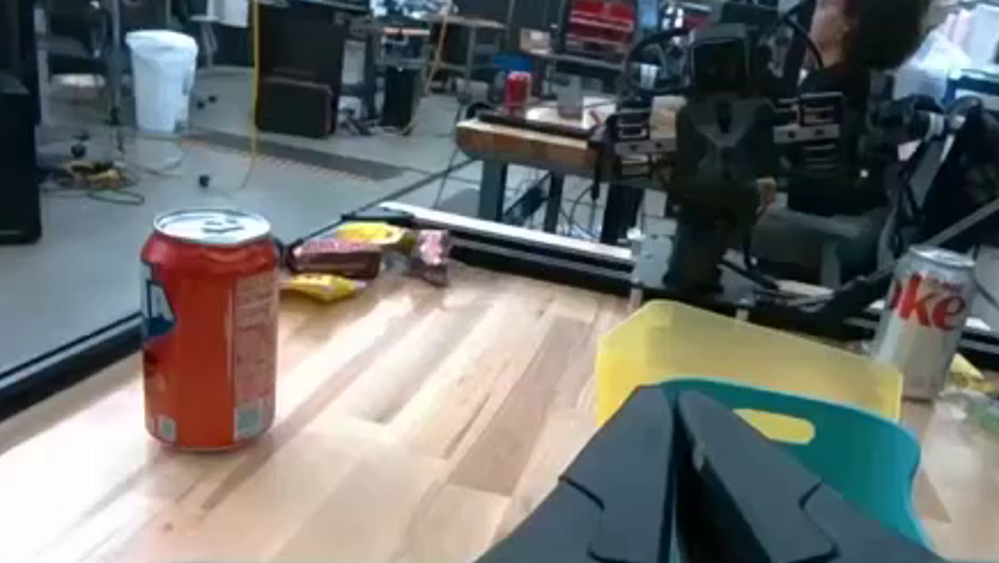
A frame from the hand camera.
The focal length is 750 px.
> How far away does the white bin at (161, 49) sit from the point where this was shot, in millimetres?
4616 millimetres
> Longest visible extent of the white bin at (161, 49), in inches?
24.6 inches
